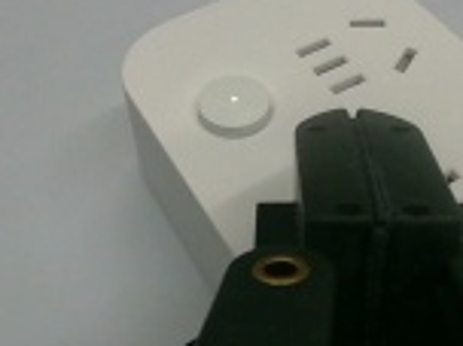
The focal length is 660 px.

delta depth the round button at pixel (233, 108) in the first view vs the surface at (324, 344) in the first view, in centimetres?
6.7 cm.
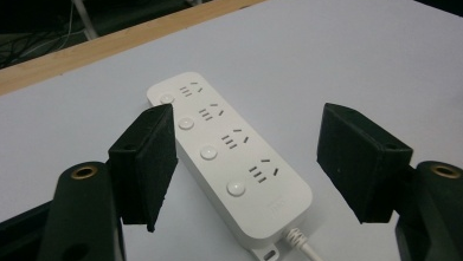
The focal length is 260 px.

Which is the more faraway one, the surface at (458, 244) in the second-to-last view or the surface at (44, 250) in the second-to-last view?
The surface at (44, 250) in the second-to-last view.
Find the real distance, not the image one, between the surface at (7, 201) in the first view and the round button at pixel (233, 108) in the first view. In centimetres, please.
6.7 cm.
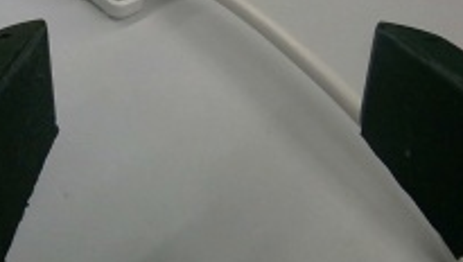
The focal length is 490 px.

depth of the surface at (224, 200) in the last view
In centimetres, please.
15.5 cm.
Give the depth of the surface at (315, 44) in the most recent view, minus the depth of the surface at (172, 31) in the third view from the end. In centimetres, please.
6.3 cm.
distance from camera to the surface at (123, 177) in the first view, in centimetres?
16.7 cm.
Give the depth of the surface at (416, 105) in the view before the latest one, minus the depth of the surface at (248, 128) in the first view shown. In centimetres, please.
18.8 cm.
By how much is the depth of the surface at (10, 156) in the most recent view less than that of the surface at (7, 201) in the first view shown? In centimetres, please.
8.4 cm.
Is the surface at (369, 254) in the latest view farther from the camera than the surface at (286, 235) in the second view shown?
No.
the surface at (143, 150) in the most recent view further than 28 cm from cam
No.
